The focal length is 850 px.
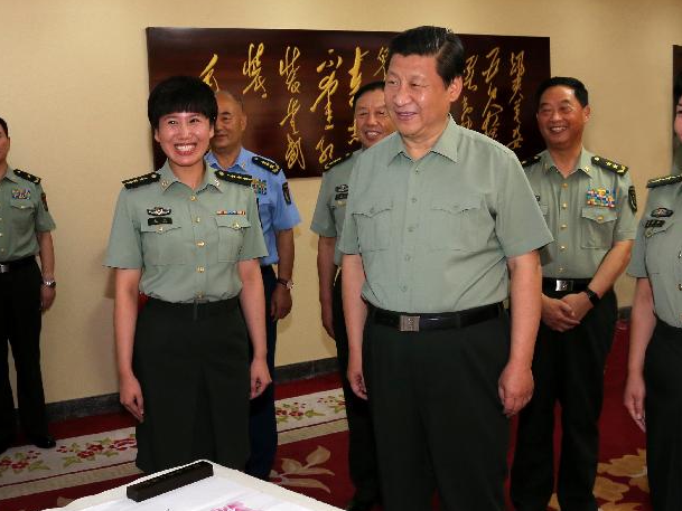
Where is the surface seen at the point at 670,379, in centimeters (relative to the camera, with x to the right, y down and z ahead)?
(82, 31, 212)

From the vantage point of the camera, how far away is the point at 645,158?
282 inches

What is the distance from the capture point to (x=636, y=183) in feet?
23.6

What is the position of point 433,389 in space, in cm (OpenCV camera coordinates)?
(25, 36, 226)

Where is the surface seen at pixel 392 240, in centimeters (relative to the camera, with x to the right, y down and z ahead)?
(14, -4, 231)

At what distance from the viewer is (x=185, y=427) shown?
2663 mm

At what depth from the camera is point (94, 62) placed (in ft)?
15.8

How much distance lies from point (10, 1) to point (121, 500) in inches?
149

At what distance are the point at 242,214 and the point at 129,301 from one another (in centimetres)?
46

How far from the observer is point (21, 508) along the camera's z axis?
3.57 m

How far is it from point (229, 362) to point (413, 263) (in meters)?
0.80

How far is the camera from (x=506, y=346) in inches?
91.4

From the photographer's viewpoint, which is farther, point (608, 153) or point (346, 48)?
point (608, 153)

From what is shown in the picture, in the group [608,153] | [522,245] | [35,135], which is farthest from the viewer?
[608,153]

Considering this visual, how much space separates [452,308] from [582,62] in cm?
504

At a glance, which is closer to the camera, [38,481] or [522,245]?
[522,245]

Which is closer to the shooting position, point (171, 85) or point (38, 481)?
point (171, 85)

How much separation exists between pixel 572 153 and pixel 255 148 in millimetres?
2487

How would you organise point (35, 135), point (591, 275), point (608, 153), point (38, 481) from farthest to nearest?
point (608, 153), point (35, 135), point (38, 481), point (591, 275)

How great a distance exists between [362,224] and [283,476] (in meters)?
1.85

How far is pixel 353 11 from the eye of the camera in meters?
5.59

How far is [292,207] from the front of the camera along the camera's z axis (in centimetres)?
393

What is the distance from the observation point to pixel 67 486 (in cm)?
381
